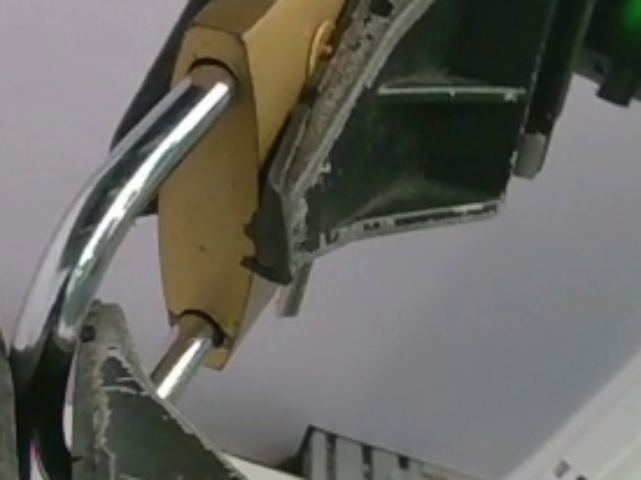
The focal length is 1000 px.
i need the depth for the spot at x=145, y=471
Use centimeters. Answer: 9
Please identify which of the spot at x=348, y=294 and the spot at x=488, y=150 is nearest the camera. Answer: spot at x=488, y=150
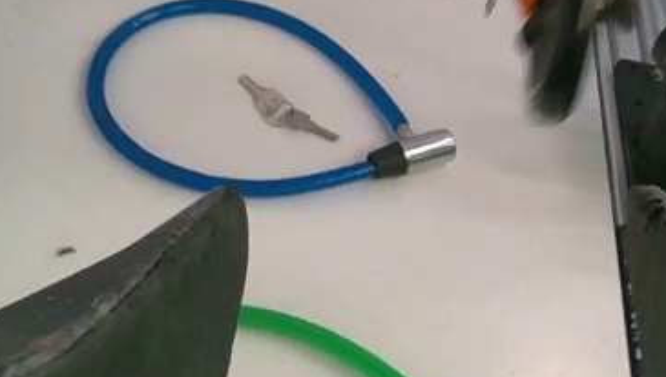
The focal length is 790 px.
i need the depth for the spot at x=243, y=244
Use centimeters. Answer: 15
Please identify which of the spot at x=360, y=345 and the spot at x=190, y=110 is nearest the camera. Answer: spot at x=360, y=345
